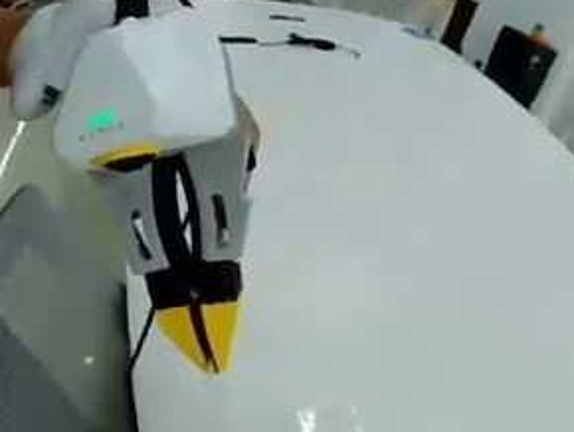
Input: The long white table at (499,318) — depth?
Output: Approximately 49.0 centimeters.
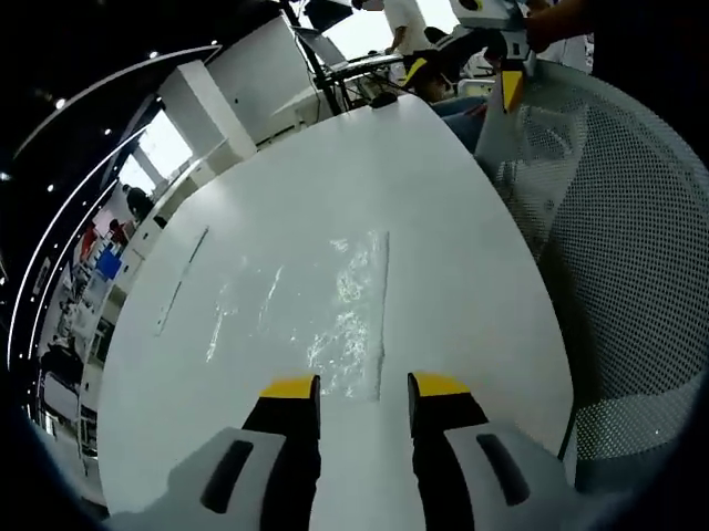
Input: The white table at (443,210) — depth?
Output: Approximately 24.7 centimeters.
